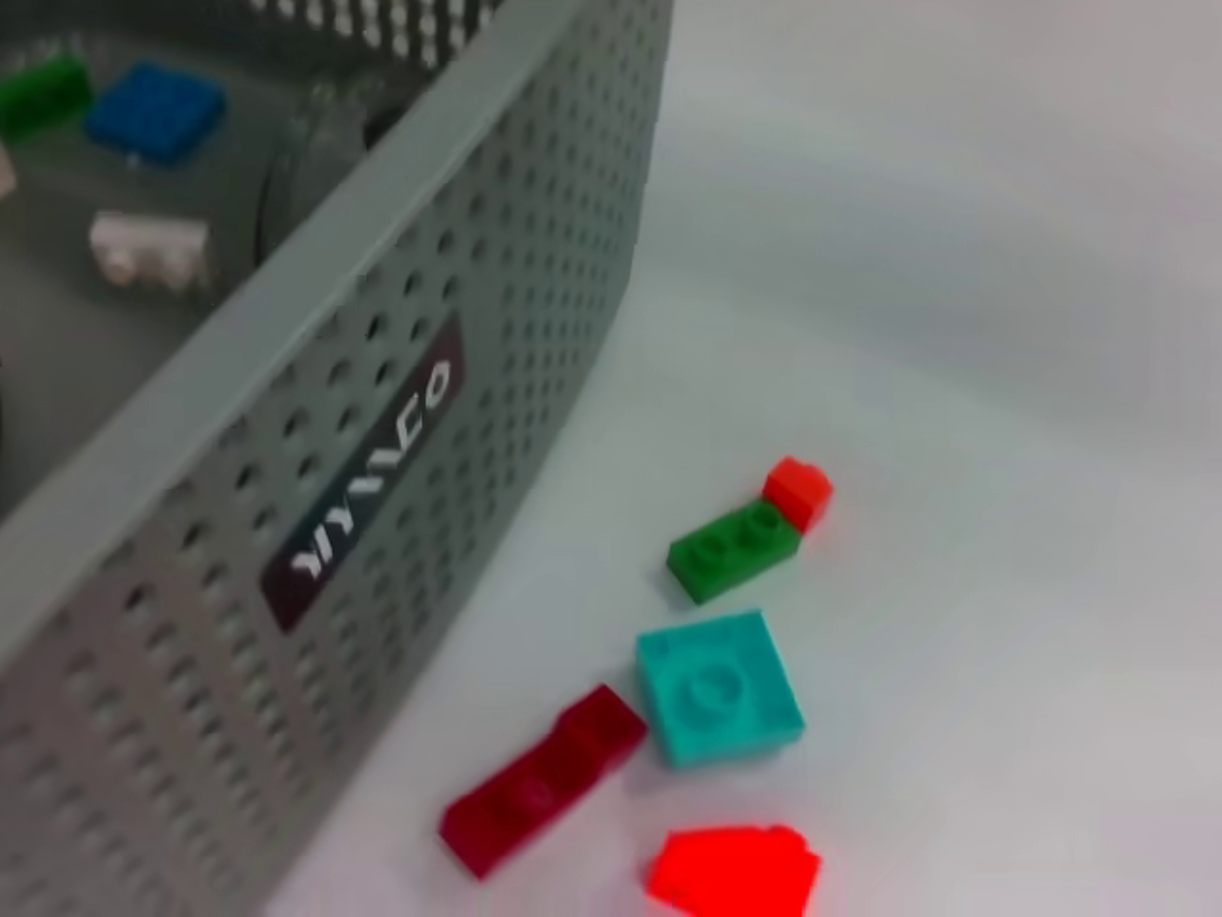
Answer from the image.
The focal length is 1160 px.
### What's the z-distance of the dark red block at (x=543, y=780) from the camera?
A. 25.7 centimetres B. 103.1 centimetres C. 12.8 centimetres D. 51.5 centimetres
A.

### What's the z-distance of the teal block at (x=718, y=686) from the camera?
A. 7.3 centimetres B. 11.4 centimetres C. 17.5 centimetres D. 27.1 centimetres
D.

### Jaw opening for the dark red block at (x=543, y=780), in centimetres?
1.5 centimetres.

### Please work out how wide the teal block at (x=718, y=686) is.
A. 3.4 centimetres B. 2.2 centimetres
A.

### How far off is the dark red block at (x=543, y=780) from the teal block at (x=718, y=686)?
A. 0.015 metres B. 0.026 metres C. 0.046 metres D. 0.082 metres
C.

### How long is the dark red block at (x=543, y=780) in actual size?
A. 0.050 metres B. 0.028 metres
A.

